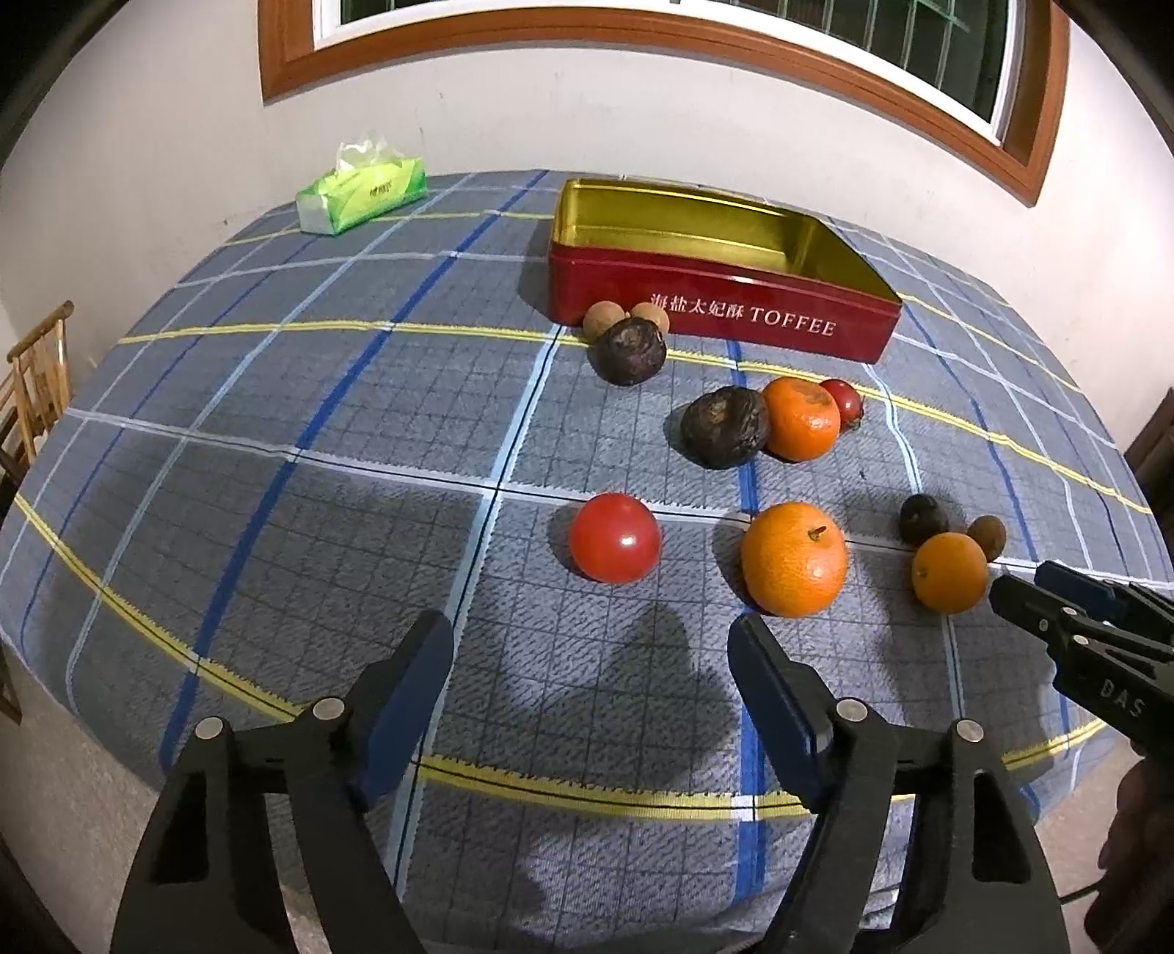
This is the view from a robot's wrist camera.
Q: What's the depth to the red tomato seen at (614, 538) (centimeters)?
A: around 14.3 centimeters
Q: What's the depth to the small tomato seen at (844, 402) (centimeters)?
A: around 19.8 centimeters
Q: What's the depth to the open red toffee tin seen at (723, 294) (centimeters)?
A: around 23.3 centimeters
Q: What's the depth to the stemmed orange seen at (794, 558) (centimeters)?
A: around 13.5 centimeters
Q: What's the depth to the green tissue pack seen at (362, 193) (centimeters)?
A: around 35.4 centimeters
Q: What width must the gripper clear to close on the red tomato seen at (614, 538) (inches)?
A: around 1.2 inches
